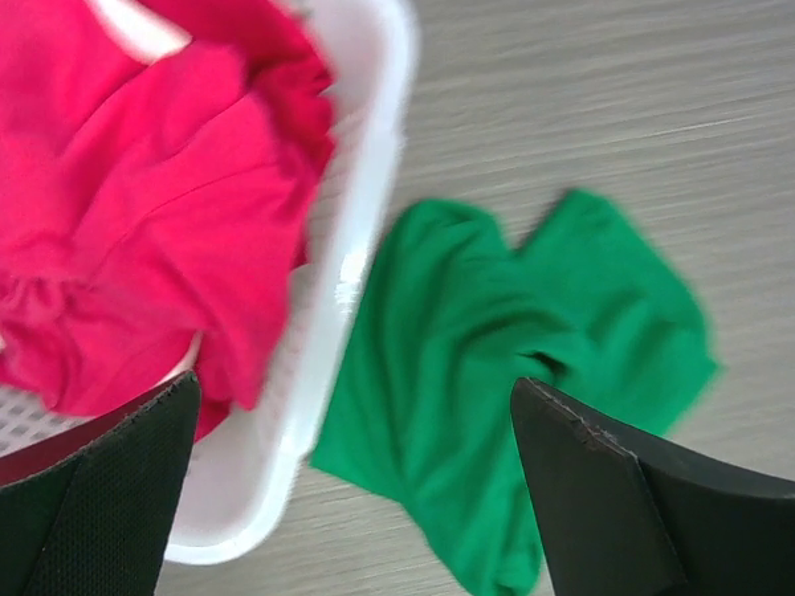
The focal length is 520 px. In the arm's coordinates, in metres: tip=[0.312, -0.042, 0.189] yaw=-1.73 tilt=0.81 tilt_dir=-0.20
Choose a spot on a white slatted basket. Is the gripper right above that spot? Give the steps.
White slatted basket: at (236, 490)
Going straight down, the gripper lands at: (352, 332)
Gap right in the picture ≈ -0.055 m
Gap up in the picture ≈ -0.067 m
Picture right, in the arm's axes = (cos(yaw), sin(yaw)) = (cos(-1.73), sin(-1.73)) = (-0.159, -0.987)
Picture up, in the arm's axes = (-sin(yaw), cos(yaw)) = (0.987, -0.159)
Move = gap right · picture right + gap up · picture up = -0.055 · (-0.159, -0.987) + (-0.067) · (0.987, -0.159) = (-0.057, 0.065) m
New position = tip + move = (0.312, -0.042) + (-0.057, 0.065) = (0.255, 0.023) m
Distance to move = √((-0.057)² + 0.065²) = 0.086 m
Lined up (within 0.02 m)? 0.086 ≥ 0.02, so no
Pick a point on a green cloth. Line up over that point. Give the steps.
Green cloth: at (584, 311)
Going straight down, the gripper lands at: (352, 332)
Gap right in the picture ≈ 0.142 m
Gap up in the picture ≈ 0.013 m
Picture right, in the arm's axes = (cos(yaw), sin(yaw)) = (cos(-1.73), sin(-1.73)) = (-0.159, -0.987)
Picture up, in the arm's axes = (-sin(yaw), cos(yaw)) = (0.987, -0.159)
Move = gap right · picture right + gap up · picture up = 0.142 · (-0.159, -0.987) + 0.013 · (0.987, -0.159) = (-0.010, -0.142) m
New position = tip + move = (0.312, -0.042) + (-0.010, -0.142) = (0.302, -0.184) m
Distance to move = √((-0.010)² + (-0.142)²) = 0.142 m
Lined up before moving (within 0.02 m)? 0.142 ≥ 0.02, so no
